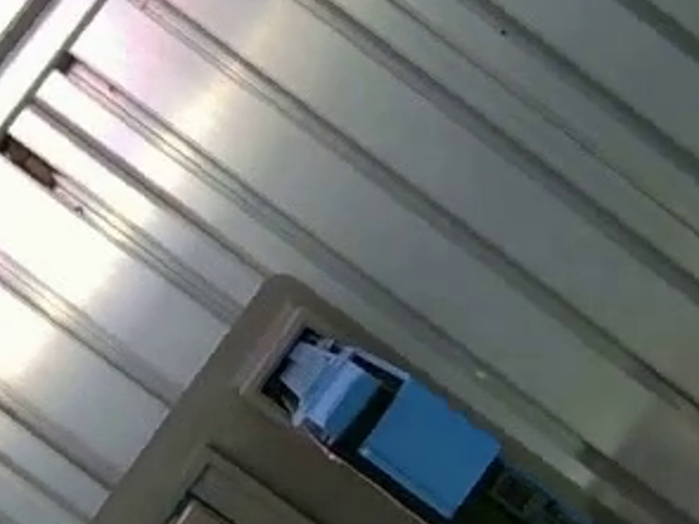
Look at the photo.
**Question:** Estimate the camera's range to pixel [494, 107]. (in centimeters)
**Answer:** Estimated at 38.9 centimeters.

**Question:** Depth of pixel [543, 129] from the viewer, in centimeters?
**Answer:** I'd estimate 39.2 centimeters.

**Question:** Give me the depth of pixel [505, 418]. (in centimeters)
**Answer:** Pixel [505, 418] sits about 38.4 centimeters away.

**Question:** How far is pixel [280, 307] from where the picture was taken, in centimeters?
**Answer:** Looks like 36.4 centimeters.

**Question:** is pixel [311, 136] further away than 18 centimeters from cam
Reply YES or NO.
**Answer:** YES.

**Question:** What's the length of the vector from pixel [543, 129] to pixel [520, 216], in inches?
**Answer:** The distance is about 1.5 inches.

